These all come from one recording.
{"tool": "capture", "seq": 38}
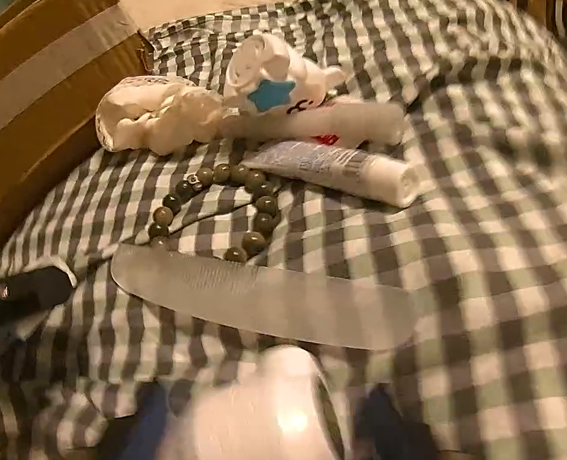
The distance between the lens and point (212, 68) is 31 cm.
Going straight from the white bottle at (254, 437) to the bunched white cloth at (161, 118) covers 21 cm.
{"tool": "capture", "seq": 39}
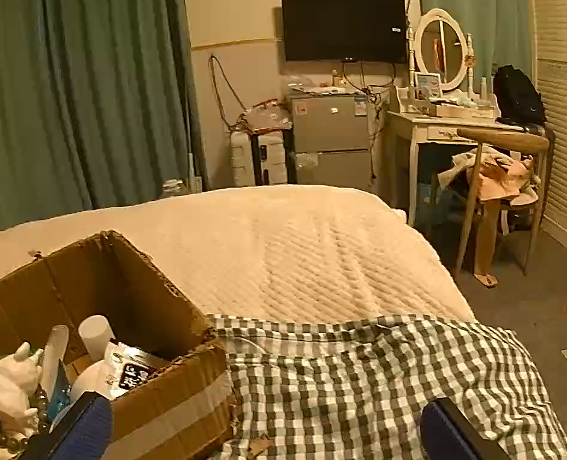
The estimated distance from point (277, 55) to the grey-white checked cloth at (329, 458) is 218 cm.
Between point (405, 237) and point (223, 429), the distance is 38 cm.
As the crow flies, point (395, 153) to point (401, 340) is 195 cm.
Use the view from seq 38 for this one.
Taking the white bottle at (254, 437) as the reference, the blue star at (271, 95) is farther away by 12 cm.
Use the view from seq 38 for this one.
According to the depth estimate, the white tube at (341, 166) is 17 cm from the camera.
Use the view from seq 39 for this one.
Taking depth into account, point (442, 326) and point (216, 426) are 27 cm apart.
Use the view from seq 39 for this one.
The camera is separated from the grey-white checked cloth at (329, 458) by 30 cm.
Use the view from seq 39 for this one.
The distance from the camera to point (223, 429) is 28 cm.
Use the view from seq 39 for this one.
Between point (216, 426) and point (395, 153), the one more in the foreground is point (216, 426).
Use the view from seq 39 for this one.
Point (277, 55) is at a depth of 207 cm.
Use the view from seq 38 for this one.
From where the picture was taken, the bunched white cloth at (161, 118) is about 24 cm away.
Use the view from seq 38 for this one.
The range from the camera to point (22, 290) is 11 cm.
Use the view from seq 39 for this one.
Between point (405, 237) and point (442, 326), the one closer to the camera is point (442, 326).
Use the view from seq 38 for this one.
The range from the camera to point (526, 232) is 12 cm.
